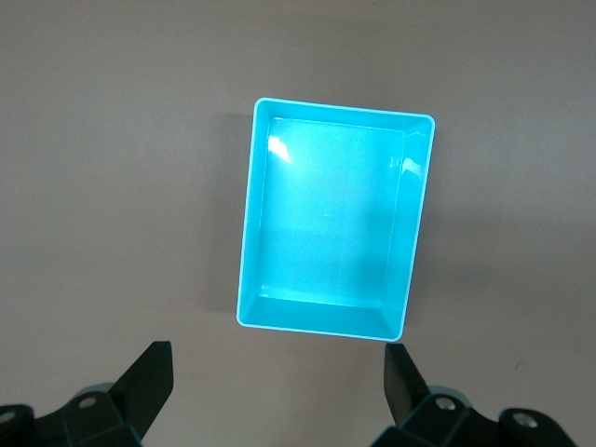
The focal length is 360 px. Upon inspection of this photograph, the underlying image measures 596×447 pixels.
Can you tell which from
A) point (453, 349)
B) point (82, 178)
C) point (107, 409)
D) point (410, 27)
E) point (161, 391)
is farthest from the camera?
point (453, 349)

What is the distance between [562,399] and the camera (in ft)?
2.126

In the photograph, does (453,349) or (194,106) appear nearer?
(194,106)

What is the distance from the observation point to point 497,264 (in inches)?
24.01

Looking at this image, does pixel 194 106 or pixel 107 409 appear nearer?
pixel 107 409

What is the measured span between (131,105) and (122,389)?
56.4 centimetres

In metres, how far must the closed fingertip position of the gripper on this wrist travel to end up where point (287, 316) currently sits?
0.408

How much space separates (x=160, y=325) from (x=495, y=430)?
0.622m

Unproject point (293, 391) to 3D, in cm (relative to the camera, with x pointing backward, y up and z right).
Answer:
(-64.9, -29.6, -1.3)

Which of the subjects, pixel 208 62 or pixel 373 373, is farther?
pixel 373 373

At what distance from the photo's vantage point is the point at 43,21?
21.90 inches

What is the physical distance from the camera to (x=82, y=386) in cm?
65.0

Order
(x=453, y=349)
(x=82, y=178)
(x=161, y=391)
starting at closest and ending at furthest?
(x=161, y=391) < (x=82, y=178) < (x=453, y=349)

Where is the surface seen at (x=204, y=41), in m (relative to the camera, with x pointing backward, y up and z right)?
(-0.560, 0.290, -0.151)

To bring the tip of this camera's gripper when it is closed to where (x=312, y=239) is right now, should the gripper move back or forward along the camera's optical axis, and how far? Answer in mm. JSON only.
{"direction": "forward", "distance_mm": 442}

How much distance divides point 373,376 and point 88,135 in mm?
636

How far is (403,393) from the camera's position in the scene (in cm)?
11.9

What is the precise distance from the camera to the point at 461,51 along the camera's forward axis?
55.9 cm

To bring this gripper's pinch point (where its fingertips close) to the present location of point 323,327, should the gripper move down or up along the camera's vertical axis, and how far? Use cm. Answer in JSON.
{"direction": "down", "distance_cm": 8.7}

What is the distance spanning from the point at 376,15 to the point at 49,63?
1.701 feet

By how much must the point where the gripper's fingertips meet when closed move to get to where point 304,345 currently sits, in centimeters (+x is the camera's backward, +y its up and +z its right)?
(-47.1, -14.6, 1.6)

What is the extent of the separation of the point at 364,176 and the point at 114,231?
16.90 inches

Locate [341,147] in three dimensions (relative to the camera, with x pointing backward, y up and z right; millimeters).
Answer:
(-583, 129, 65)

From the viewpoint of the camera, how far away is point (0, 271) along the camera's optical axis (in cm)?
61.7

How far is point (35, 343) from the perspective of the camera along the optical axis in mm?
637

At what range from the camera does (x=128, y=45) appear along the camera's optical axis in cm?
56.1

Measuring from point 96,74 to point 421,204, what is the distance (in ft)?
1.767
